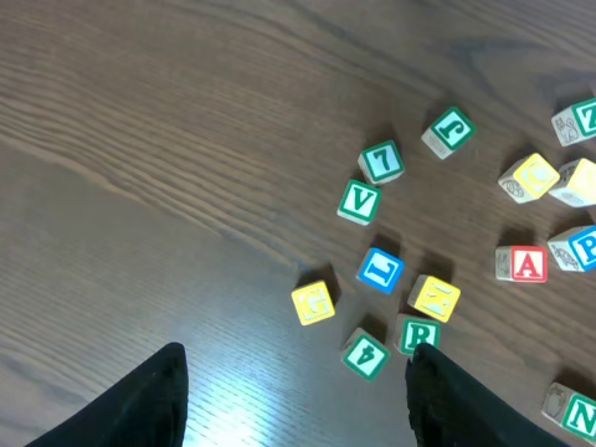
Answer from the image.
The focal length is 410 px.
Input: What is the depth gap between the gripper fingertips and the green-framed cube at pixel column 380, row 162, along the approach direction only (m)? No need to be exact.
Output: 0.27 metres
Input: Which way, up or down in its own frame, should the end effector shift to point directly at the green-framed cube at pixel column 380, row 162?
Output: down
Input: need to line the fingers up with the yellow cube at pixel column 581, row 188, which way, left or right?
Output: right
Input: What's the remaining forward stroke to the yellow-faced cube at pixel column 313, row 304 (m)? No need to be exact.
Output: 0.21 metres
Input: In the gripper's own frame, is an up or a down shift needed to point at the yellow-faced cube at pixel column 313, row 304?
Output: down
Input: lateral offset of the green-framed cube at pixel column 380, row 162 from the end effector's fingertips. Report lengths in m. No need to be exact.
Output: right by 0.08 metres
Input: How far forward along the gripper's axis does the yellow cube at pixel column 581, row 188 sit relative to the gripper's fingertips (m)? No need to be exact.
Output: 0.25 metres
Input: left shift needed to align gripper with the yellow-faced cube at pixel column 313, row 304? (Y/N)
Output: N
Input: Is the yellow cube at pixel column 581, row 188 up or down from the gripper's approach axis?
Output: down
